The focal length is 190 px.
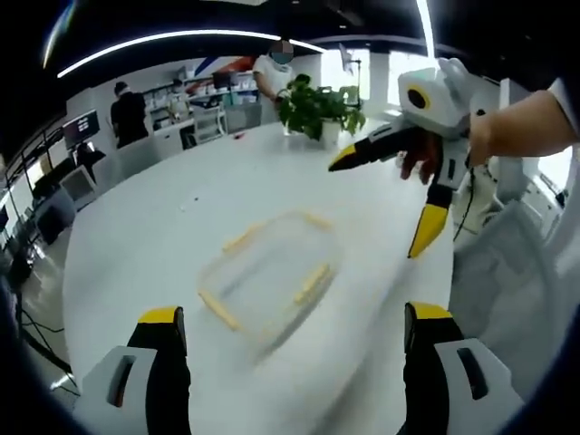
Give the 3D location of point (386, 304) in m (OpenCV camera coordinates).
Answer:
(0.128, 0.121, 0.230)

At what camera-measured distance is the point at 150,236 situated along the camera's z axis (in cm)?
34.6

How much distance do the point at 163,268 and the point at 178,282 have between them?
0.168ft

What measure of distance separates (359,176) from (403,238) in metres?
0.269

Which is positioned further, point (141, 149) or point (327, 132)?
point (141, 149)

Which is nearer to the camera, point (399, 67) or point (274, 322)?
point (274, 322)

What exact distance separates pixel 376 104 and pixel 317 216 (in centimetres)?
567.4

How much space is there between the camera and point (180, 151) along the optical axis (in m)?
2.315

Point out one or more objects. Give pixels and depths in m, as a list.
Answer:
- large white table (163, 227): 0.370 m
- container (272, 284): 0.267 m
- plant (320, 110): 0.642 m

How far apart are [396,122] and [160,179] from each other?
0.750 m

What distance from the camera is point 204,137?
8.238 ft

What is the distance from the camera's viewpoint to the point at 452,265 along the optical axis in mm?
267

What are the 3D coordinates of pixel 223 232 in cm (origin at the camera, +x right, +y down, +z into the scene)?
(-14.0, 2.8, 35.7)

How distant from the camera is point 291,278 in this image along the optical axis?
10.80 inches

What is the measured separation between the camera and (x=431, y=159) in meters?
0.192

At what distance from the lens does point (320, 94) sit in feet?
2.123

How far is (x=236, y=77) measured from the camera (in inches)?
122.83

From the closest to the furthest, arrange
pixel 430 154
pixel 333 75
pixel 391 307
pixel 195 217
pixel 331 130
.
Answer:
pixel 430 154 < pixel 391 307 < pixel 195 217 < pixel 331 130 < pixel 333 75
